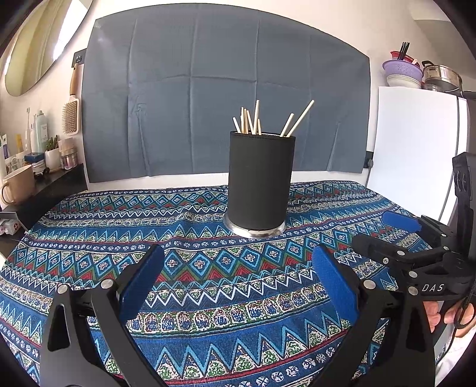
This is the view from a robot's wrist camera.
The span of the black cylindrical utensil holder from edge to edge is 99mm.
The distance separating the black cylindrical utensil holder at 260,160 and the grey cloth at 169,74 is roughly 425mm.
